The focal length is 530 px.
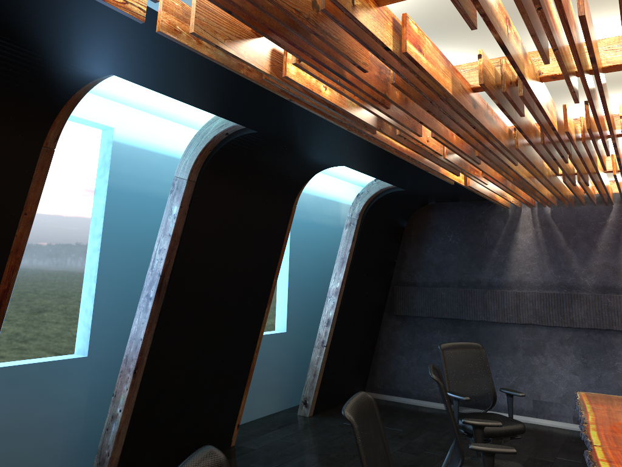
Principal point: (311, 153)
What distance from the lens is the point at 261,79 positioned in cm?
305

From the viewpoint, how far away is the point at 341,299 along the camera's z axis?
7.41 meters

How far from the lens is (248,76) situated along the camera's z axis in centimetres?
295

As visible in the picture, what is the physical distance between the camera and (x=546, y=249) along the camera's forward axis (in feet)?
24.9

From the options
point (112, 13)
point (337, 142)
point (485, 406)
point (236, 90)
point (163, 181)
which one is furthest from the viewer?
point (163, 181)

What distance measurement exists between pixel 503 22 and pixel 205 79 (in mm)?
1785

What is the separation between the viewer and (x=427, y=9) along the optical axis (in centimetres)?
345

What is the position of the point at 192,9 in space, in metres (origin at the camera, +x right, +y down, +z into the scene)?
(-0.54, -0.66, 2.43)

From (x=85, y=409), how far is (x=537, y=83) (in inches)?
188

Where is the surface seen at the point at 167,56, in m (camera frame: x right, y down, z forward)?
(-0.81, -0.54, 3.00)

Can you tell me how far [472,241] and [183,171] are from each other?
5.10 m

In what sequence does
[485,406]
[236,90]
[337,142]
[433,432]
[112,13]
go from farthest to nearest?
[433,432] > [485,406] > [337,142] > [236,90] > [112,13]

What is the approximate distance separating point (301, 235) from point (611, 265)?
4347 mm

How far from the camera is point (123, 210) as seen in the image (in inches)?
217

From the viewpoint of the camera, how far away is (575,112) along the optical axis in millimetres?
5435

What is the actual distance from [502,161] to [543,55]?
2.44 metres

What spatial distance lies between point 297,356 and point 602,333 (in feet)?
13.7

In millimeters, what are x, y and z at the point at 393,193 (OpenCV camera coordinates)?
(1156, 551, 7429)

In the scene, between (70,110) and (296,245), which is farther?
(296,245)

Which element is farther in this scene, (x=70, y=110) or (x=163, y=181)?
(x=163, y=181)

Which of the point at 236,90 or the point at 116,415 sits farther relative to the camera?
the point at 116,415

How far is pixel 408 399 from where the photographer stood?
8.16m

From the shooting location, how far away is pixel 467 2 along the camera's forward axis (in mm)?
2178
